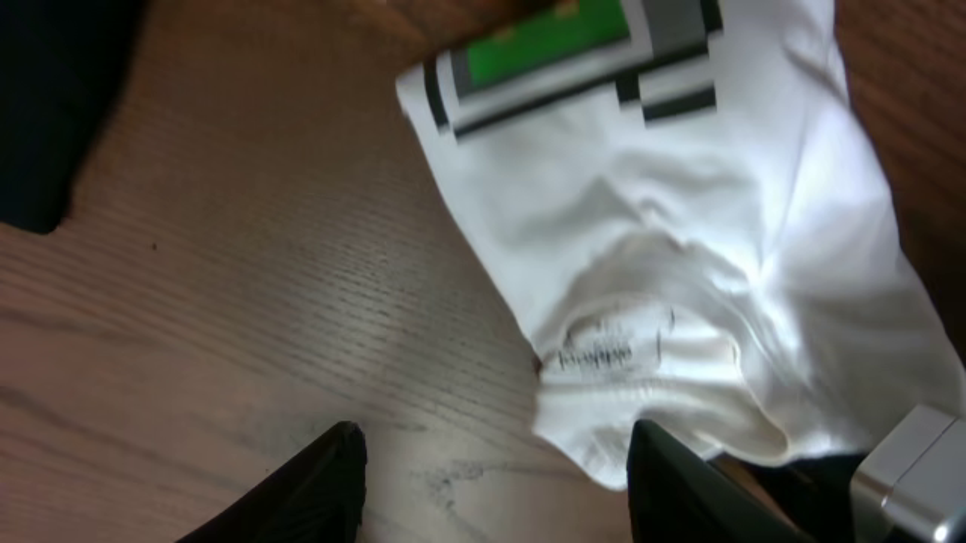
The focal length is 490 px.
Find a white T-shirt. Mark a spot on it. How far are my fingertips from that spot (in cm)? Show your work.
Where the fingertips would meet: at (481, 445), depth ≈ 9.5 cm
White T-shirt: at (669, 201), depth ≈ 18.8 cm
Ahead = object depth − fingertip depth = 18.8 − 9.5 = 9.3 cm
Right of the fingertips ≈ 7.1 cm
Down from the fingertips ≈ -6.1 cm
Distance = √(ahead² + right² + down²) = √(9.3² + 7.1² + (-6.1)²) = 13.2 cm
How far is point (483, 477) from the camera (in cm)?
27.3
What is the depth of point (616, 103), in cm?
17.8
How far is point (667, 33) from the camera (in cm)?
16.7
